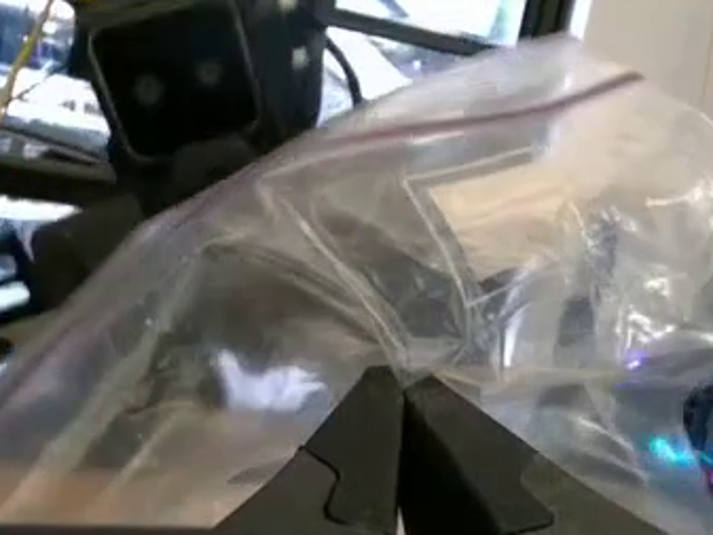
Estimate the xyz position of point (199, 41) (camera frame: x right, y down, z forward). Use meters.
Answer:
(-0.045, -0.065, 0.196)

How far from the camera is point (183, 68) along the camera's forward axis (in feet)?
0.651

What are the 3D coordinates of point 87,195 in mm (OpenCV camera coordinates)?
(-413, -110, 1038)

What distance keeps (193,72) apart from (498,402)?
0.134 meters

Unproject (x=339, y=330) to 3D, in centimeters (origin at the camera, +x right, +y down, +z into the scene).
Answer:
(-0.3, 1.2, 12.4)

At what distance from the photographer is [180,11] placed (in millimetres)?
191

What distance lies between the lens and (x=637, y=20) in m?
3.047

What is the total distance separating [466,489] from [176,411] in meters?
0.076

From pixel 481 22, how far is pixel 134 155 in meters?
3.474

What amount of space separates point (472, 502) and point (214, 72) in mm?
166

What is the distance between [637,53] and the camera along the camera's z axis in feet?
10.053

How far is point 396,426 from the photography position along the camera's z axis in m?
0.080

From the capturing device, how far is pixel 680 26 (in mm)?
3038

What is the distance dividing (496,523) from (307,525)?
0.65 inches

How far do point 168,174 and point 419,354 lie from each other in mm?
118

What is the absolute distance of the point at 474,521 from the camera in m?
0.065

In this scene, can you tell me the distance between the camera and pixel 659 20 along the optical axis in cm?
304.0

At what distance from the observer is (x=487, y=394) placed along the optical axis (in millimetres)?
122
